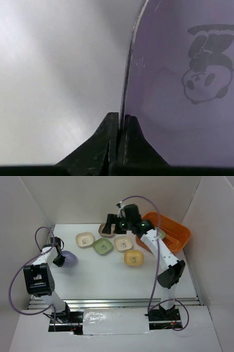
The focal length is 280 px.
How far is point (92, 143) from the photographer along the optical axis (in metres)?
0.101

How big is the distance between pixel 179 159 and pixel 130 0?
0.360ft

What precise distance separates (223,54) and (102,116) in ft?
0.297

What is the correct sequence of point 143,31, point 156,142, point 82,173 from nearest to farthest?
point 82,173 → point 143,31 → point 156,142

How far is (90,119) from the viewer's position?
19.9 centimetres

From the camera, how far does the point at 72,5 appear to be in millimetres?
166

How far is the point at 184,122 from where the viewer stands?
18.4cm

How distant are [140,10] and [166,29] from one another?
18 mm

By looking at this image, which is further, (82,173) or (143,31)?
(143,31)

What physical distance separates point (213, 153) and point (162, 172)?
175mm

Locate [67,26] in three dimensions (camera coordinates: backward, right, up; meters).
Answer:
(-0.172, -0.030, 0.037)

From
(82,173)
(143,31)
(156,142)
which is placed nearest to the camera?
(82,173)

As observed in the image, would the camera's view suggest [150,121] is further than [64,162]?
Yes

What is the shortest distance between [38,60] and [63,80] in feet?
0.065

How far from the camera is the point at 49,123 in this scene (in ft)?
0.662

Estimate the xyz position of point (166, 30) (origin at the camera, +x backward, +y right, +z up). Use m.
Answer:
(-0.161, 0.029, 0.033)

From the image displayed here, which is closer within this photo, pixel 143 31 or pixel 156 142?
pixel 143 31

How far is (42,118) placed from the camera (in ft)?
0.656

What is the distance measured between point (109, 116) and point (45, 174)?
0.346 ft

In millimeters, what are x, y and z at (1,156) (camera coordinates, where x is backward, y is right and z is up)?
(-216, -87, -52)

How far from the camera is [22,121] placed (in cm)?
20.2

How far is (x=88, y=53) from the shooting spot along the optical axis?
0.584ft

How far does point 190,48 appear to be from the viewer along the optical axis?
165 millimetres
